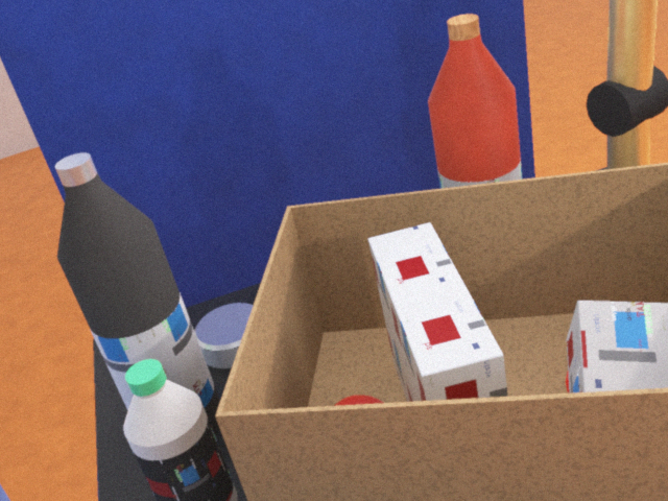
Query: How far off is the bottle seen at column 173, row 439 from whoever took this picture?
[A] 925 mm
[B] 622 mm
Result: B
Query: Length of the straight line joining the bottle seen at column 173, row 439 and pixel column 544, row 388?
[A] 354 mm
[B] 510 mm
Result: A
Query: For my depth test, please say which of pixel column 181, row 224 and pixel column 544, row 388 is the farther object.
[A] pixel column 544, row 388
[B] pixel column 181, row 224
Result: B
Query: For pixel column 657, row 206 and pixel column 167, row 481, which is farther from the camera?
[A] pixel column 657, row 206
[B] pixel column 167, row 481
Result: A
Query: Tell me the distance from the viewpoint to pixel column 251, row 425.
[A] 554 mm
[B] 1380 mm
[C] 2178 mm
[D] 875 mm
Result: A
